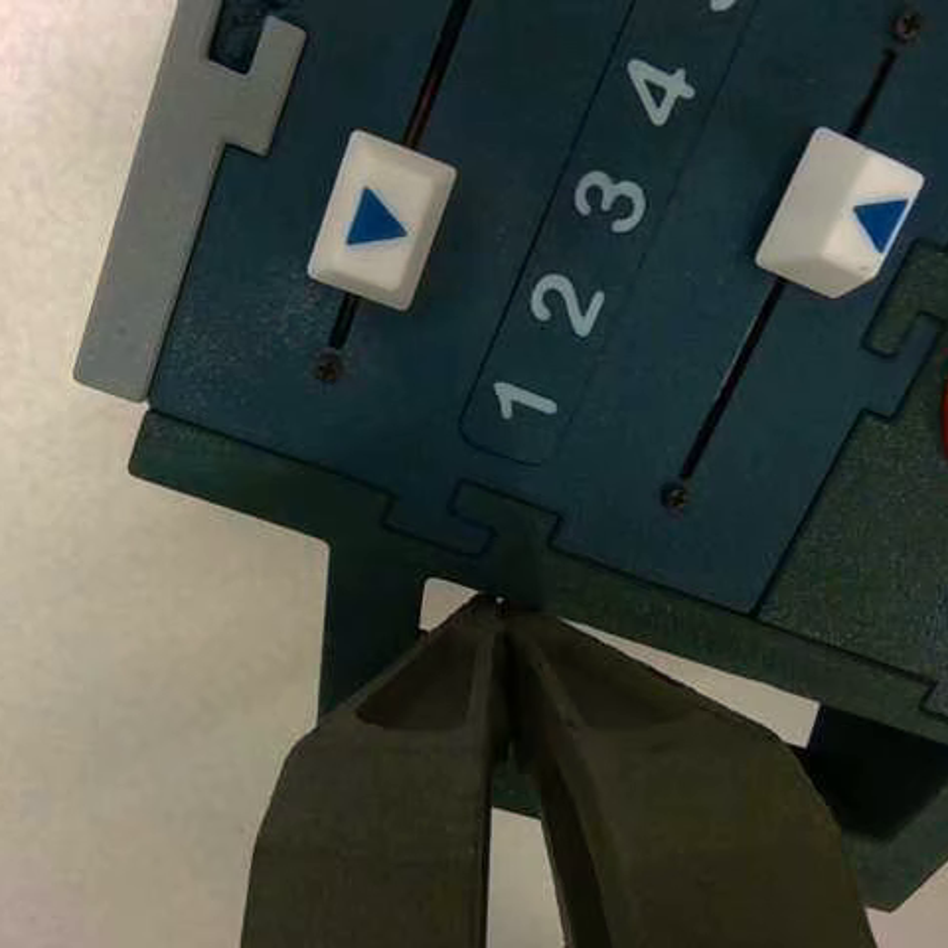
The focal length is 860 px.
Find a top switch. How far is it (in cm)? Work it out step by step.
Pixel: (850, 196)
Opposite edges: (807, 287), (872, 151)
Apparent size = √((872 - 807)² + (287 - 151)²) = 151 px
True size ≈ 1.8 cm
Depth = focal length · true size / apparent size = 860 · 1.8 / 151 = 10.3 cm
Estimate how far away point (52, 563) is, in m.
0.154
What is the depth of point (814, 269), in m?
0.111
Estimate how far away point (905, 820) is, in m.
0.157
